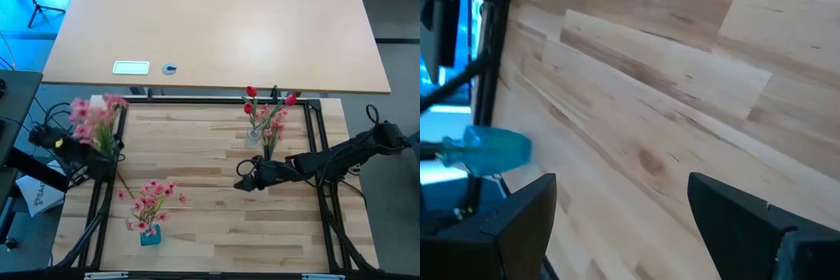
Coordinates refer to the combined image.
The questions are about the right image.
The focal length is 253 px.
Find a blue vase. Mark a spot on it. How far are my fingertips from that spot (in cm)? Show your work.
Where the fingertips would meet: pixel (626, 183), depth ≈ 10.9 cm
Blue vase: pixel (488, 149), depth ≈ 39.7 cm
Forward = object depth - fingertip depth = 39.7 - 10.9 = 28.8 cm
Right of the fingertips ≈ -18.9 cm
Down from the fingertips ≈ -0.4 cm
Total distance = sqrt(forward^2 + right^2 + down^2) = sqrt(28.8^2 + (-18.9)^2 + (-0.4)^2) = 34.5 cm
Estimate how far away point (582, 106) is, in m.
0.329
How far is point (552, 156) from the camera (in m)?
0.389
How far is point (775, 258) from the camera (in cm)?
6.0
